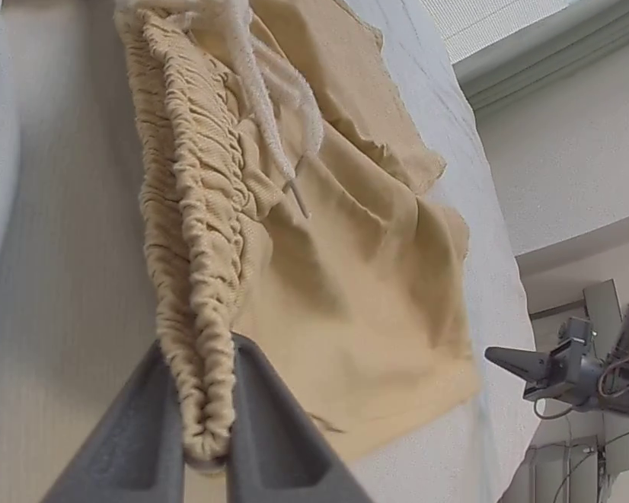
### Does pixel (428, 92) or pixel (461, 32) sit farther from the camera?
Pixel (461, 32).

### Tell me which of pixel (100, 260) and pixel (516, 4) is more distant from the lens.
Pixel (516, 4).

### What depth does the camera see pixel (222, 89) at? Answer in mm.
About 109 millimetres.

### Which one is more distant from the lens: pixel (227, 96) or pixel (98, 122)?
Pixel (98, 122).

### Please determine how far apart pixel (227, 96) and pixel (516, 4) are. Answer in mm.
About 1978 millimetres.

